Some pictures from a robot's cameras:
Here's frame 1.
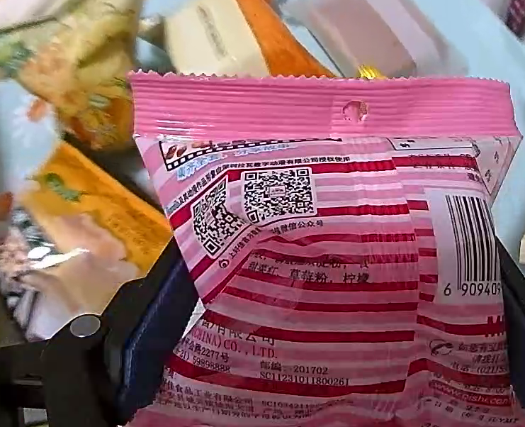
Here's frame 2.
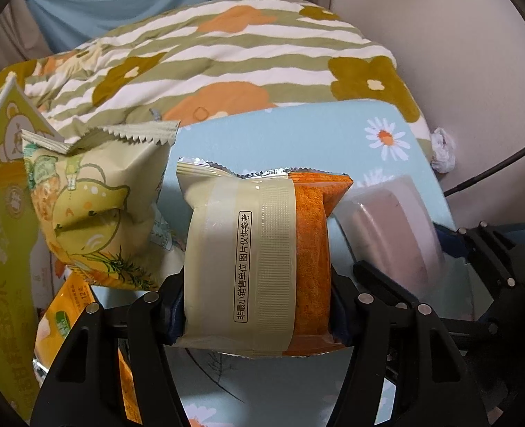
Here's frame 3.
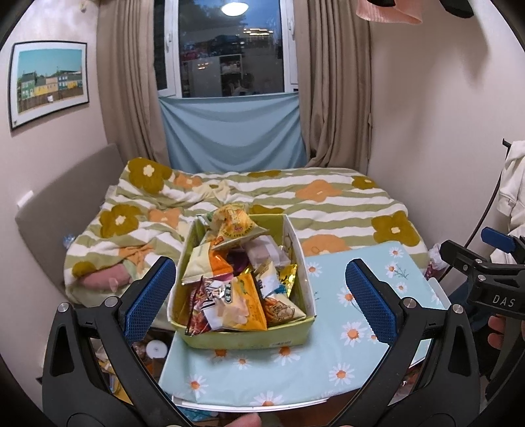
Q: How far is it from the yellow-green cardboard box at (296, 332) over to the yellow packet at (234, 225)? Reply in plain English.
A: 23.3 cm
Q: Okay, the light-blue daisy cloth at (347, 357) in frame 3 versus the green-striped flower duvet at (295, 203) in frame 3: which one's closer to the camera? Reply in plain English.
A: The light-blue daisy cloth is closer to the camera.
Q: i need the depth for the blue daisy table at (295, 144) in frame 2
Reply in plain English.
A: 16.9 cm, roughly.
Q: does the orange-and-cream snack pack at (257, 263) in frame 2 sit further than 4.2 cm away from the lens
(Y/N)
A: Y
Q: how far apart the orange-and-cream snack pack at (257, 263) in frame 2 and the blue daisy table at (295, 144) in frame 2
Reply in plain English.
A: Looks like 12.3 cm.
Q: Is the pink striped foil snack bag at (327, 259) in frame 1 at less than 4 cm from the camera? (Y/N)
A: N
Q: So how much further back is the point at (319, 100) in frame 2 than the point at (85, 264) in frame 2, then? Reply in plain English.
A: 35.1 cm.
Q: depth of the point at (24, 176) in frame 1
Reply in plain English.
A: Depth: 28.2 cm.
